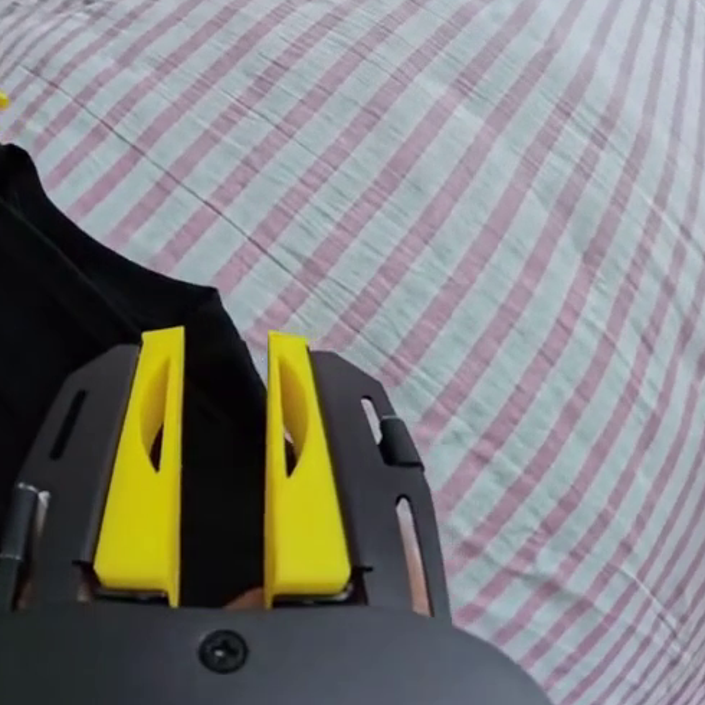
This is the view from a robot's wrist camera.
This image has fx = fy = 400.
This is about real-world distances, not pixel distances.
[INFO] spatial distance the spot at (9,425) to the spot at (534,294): 36.2 centimeters
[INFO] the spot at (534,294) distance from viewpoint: 27.4 centimeters
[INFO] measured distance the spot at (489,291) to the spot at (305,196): 13.6 centimeters
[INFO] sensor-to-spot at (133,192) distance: 23.3 centimeters
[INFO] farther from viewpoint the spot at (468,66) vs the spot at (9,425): the spot at (468,66)
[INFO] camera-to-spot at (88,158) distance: 22.8 centimeters
